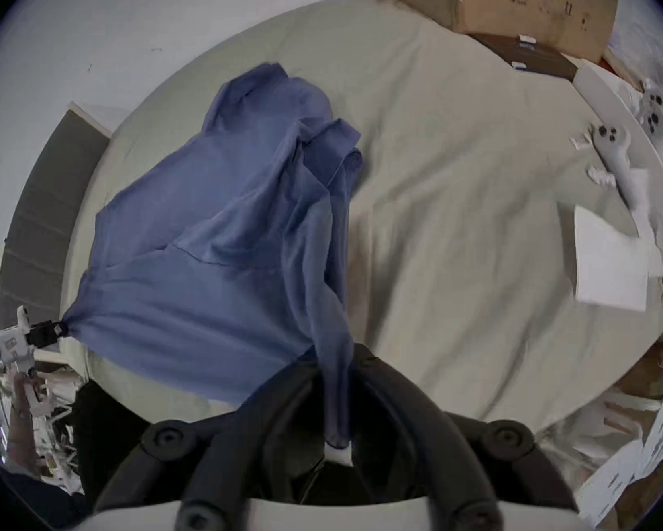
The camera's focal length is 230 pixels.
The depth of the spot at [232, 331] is 0.17 meters.
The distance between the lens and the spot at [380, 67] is 0.23 meters.
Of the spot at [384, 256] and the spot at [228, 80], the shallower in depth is the spot at [384, 256].
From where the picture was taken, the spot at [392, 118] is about 0.20 meters away.
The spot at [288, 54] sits 0.31 meters from the camera.
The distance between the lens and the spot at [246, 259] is 0.19 meters.
